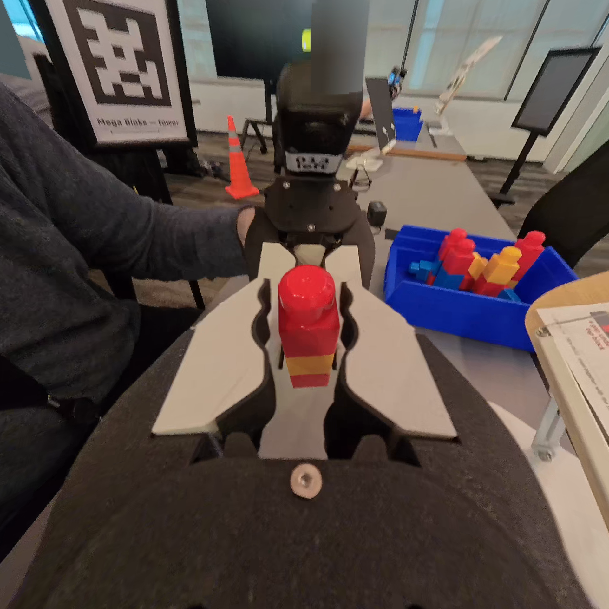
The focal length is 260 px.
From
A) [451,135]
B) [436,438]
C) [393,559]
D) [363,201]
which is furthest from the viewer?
[451,135]

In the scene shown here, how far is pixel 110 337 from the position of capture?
36.6 centimetres

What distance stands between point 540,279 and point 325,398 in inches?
18.91

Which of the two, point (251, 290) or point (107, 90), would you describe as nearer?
point (251, 290)

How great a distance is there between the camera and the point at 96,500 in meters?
0.05

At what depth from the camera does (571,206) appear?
3.273 feet

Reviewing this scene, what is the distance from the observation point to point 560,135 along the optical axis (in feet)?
12.49

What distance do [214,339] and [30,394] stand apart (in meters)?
0.30

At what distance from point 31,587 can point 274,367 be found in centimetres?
36.1

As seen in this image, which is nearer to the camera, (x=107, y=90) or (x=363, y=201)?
(x=107, y=90)

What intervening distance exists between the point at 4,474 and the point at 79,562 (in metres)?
0.34

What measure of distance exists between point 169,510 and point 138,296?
1.79 metres

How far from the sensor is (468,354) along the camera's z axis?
430 mm

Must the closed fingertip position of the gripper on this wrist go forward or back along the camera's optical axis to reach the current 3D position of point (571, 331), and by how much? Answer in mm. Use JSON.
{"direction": "forward", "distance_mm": 75}

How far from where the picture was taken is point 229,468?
0.05 meters

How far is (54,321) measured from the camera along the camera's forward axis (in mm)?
275

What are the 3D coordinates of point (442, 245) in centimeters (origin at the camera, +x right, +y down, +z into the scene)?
(26.7, -11.5, 49.7)

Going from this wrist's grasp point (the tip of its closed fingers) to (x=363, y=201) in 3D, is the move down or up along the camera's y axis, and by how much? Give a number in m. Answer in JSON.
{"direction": "up", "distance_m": 0.399}

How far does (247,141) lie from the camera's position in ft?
14.65

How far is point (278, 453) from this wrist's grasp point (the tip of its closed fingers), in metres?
0.26

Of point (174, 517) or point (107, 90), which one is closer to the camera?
point (174, 517)

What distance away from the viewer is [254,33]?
2838 millimetres

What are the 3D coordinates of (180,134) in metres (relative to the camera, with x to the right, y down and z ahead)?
(-0.315, -0.431, 0.647)

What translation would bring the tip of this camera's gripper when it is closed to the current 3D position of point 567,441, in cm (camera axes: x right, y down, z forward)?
(34.0, 18.8, 18.9)

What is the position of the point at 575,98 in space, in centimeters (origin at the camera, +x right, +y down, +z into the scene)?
(370.5, -282.0, 349.7)

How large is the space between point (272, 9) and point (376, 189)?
3.09 metres

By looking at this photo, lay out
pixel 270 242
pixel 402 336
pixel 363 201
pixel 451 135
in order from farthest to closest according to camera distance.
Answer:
pixel 451 135 → pixel 363 201 → pixel 270 242 → pixel 402 336
